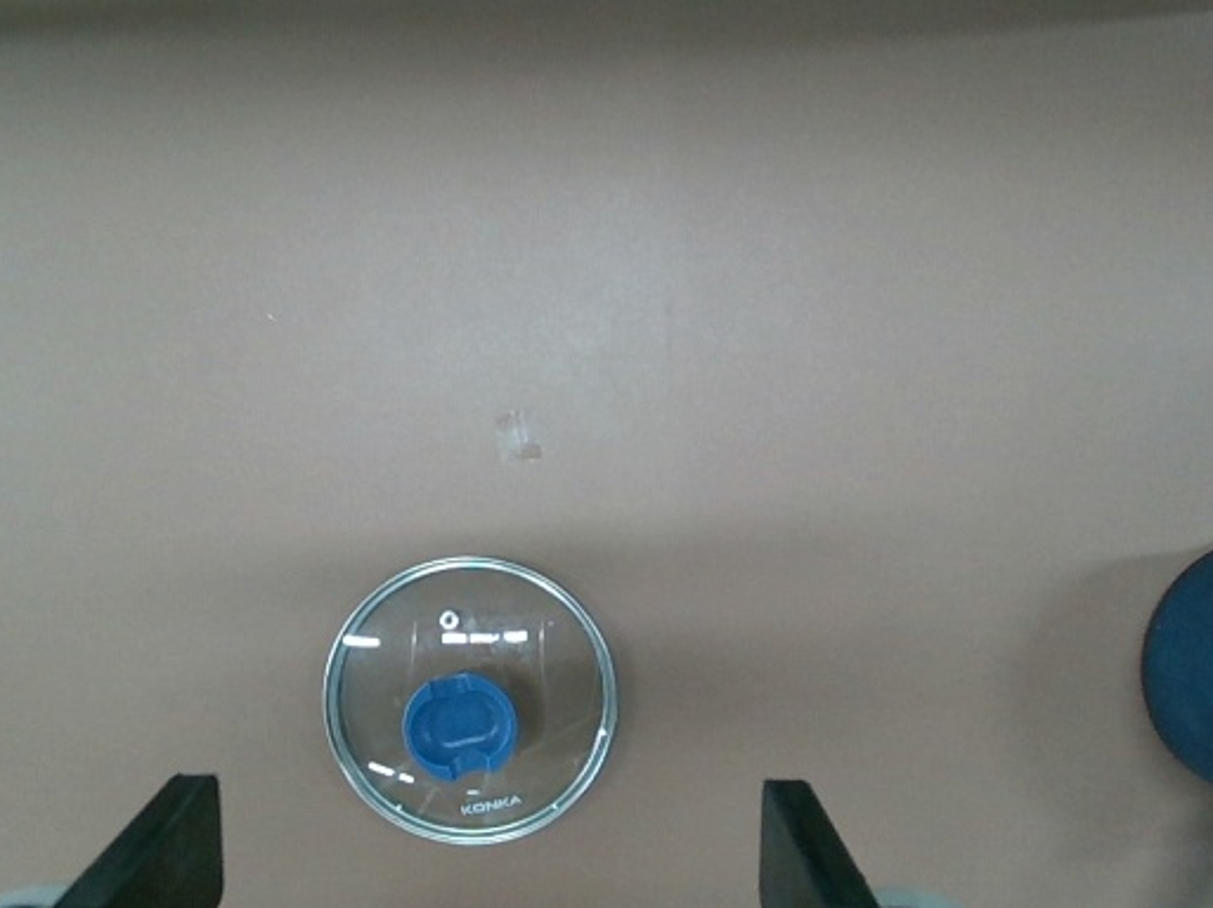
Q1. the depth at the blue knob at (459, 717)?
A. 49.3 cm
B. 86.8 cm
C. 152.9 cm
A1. A

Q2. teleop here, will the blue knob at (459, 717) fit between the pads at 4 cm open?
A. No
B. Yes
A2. A

